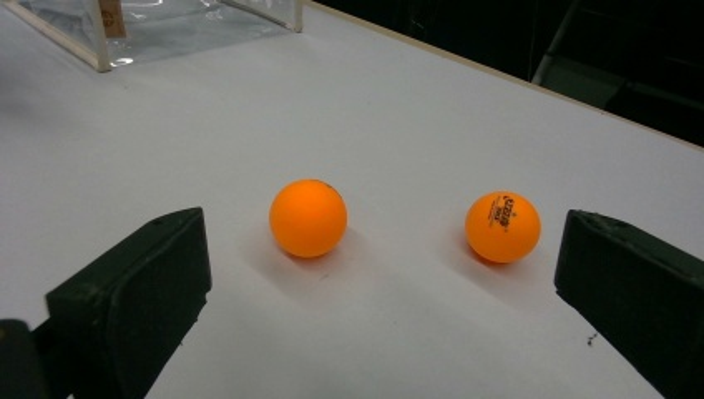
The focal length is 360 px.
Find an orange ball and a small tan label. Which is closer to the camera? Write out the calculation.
Orange ball: pixel (309, 210), depth: about 17.2 cm
Small tan label: pixel (110, 25), depth: about 30.5 cm
Depths: 17.2 < 30.5
Closer to the camera: orange ball
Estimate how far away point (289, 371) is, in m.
0.151
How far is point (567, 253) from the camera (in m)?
0.085
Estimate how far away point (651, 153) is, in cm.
35.3
